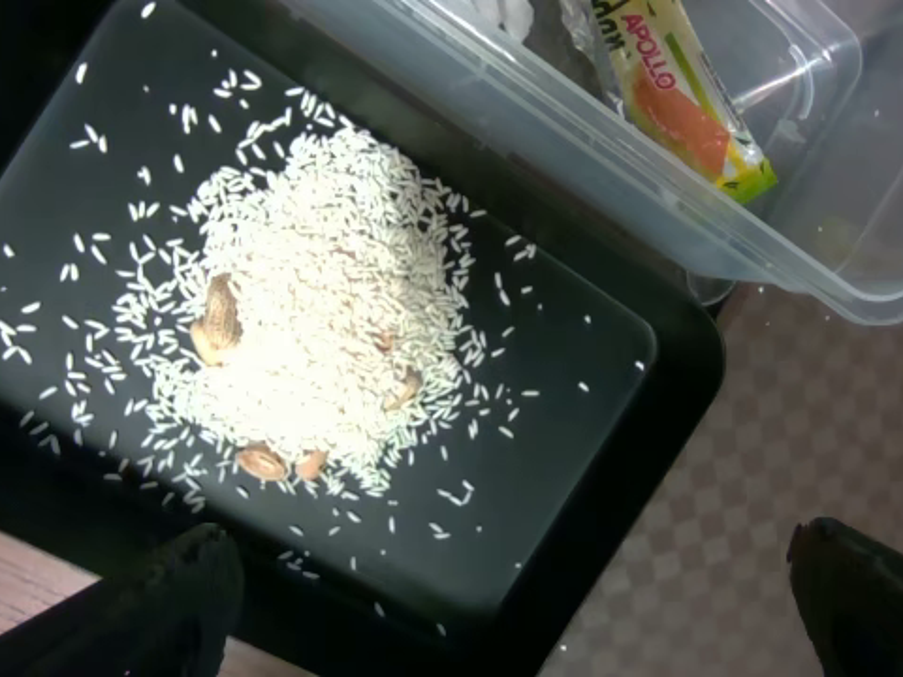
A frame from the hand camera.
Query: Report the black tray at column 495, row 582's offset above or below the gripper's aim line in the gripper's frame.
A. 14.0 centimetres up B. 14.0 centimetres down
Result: B
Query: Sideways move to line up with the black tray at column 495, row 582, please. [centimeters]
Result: 0.6 centimetres left.
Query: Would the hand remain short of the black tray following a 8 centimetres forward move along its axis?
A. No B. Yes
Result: B
